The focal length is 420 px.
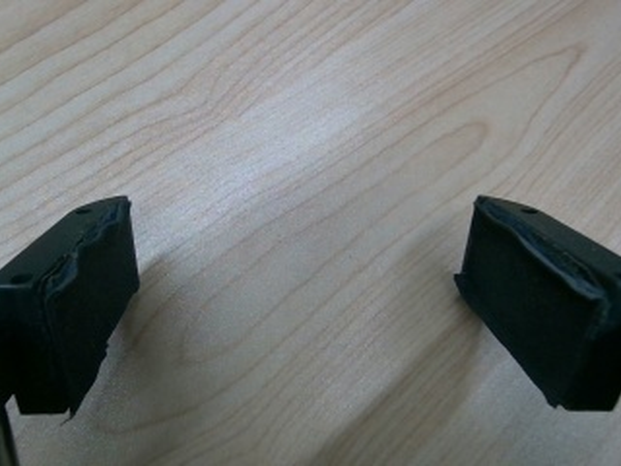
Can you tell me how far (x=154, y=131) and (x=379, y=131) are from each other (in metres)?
0.065

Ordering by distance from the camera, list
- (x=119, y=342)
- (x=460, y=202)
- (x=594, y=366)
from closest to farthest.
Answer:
(x=594, y=366) → (x=119, y=342) → (x=460, y=202)

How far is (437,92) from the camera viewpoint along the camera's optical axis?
0.430 feet

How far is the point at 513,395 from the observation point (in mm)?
98

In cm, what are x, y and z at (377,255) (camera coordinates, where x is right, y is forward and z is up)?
(1.7, 10.8, -0.6)

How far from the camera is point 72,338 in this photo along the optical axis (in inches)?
2.54

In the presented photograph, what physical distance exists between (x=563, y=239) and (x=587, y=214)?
5.7 cm

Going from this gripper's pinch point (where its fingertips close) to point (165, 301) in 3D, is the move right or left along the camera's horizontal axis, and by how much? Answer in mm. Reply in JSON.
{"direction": "left", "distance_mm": 34}

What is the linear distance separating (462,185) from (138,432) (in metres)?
0.101

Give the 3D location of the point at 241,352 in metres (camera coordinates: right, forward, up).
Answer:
(-0.016, 0.095, -0.027)

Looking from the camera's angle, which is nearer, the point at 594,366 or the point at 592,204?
the point at 594,366

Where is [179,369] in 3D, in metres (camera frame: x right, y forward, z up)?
(-0.030, 0.092, -0.031)

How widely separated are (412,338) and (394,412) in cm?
1.7

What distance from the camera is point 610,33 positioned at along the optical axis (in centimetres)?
14.8

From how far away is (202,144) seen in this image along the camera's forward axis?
0.116m

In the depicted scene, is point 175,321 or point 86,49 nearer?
point 175,321

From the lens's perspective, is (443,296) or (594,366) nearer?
(594,366)

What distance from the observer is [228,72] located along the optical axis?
0.127m

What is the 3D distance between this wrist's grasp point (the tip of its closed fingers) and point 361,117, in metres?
0.041

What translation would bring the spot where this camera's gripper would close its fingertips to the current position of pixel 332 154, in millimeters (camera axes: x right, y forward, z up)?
(7, 7, 24)

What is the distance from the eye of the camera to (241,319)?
0.098 metres

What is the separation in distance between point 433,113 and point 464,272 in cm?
5.0

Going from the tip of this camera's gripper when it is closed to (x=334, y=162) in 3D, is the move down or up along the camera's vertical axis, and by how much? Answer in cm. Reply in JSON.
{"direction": "up", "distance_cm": 2.2}

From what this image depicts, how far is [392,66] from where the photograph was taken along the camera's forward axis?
134 mm

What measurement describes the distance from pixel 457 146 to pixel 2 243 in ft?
0.408

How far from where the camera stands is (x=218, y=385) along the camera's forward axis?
92mm

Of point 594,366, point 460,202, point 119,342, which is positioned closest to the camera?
point 594,366
